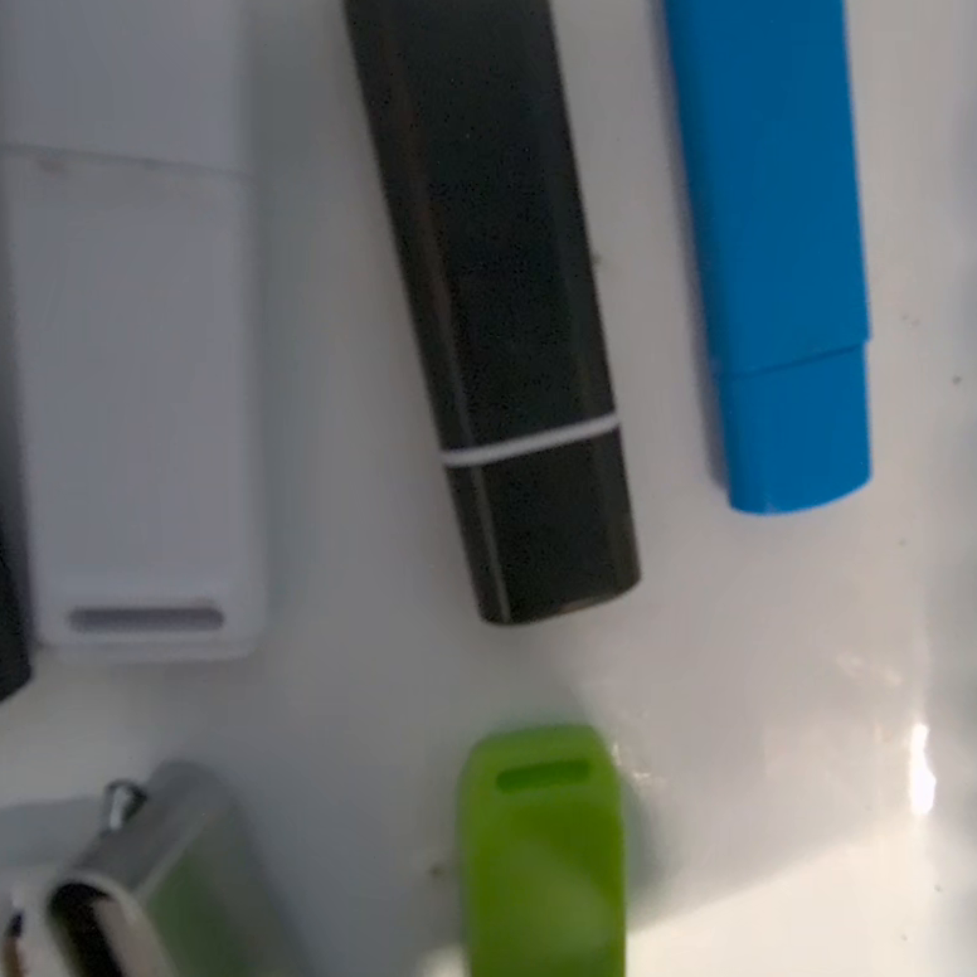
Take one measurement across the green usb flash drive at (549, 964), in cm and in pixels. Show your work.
True size ≈ 1.8 cm
Edges: (468, 969), (626, 960)
Size in pixels = √((626 - 468)² + (969 - 960)²) = 158 px
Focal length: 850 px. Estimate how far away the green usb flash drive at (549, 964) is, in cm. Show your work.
Distance = focal length · true size / size in pixels = 850 · 1.8 / 158 = 9.7 cm
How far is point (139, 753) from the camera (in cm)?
8.8
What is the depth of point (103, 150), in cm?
7.0
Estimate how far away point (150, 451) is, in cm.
7.7
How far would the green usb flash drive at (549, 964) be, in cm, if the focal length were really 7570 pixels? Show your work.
Distance = focal length · true size / size in pixels = 7570 · 1.8 / 158 = 86.2 cm
